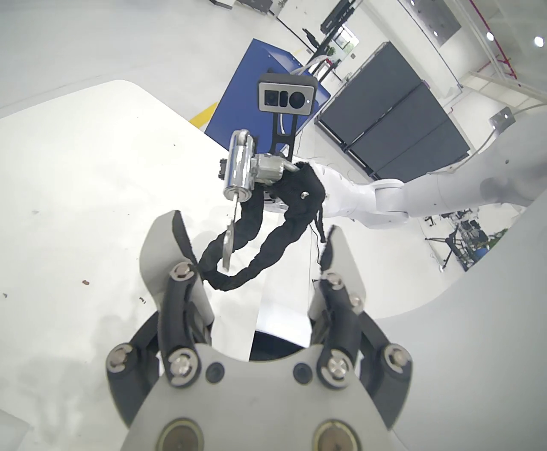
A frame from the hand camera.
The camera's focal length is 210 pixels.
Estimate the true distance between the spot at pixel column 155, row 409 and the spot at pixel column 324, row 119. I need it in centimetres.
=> Roughly 420 cm.
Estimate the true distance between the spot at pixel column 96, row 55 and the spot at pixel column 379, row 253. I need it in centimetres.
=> Roughly 364 cm.
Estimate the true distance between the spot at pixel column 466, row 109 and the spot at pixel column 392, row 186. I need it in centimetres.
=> Roughly 704 cm.
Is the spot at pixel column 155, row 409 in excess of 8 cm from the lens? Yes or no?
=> No.
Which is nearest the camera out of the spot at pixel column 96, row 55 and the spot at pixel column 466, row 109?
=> The spot at pixel column 96, row 55.
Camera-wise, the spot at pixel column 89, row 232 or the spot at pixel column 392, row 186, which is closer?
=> The spot at pixel column 89, row 232.
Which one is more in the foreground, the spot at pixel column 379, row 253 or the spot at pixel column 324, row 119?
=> The spot at pixel column 379, row 253.
